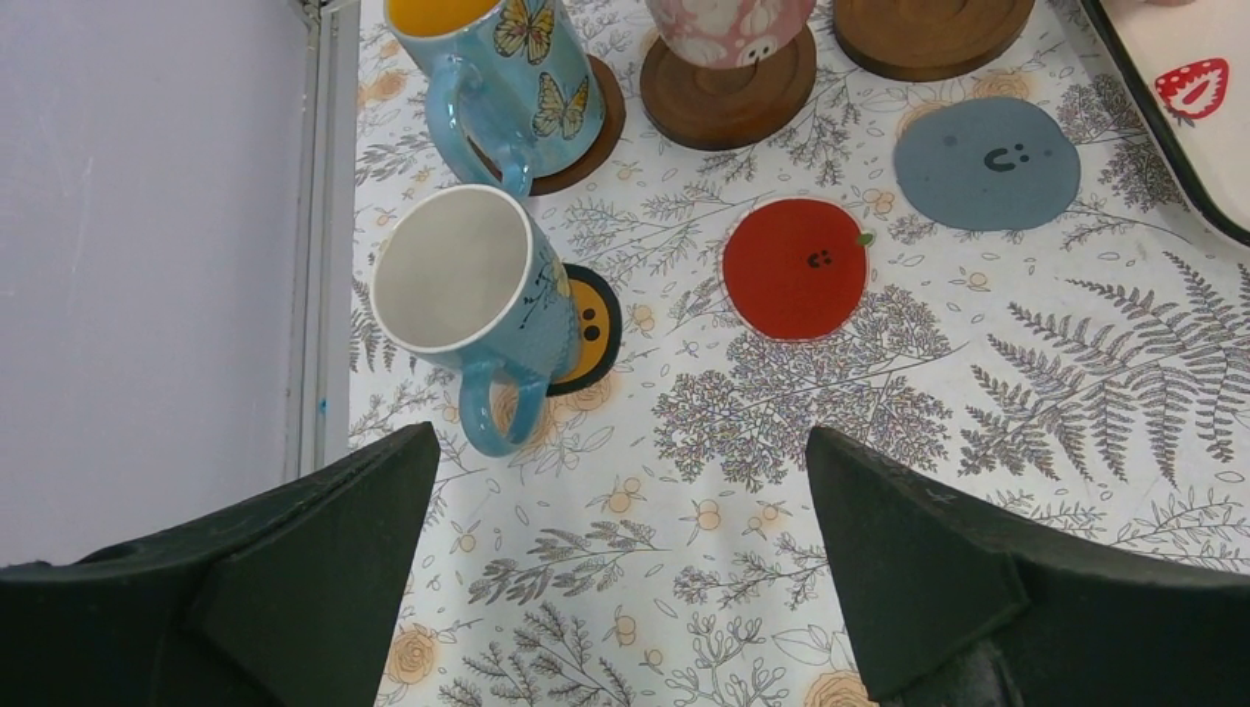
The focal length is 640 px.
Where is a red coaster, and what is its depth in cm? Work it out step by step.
Pixel: (796, 251)
Edges: (722, 262), (868, 275)
Apparent size = √((868 − 722)² + (275 − 262)²) = 147 px
True size ≈ 7.8 cm
Depth = focal length × true size ÷ apparent size = 640 × 7.8 ÷ 147 = 34.0 cm
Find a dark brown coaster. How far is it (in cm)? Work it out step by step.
Pixel: (718, 109)
Edges: (643, 99), (813, 84)
Apparent size = √((813 − 643)² + (99 − 84)²) = 171 px
True size ≈ 10.4 cm
Depth = focal length × true size ÷ apparent size = 640 × 10.4 ÷ 171 = 38.9 cm
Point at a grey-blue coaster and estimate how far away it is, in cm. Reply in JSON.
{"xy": [986, 161], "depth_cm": 33.6}
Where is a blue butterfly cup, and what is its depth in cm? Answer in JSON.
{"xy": [513, 96], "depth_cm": 33.2}
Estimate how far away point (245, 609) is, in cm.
7.5
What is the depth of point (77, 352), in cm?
33.8
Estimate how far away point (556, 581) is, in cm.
32.9
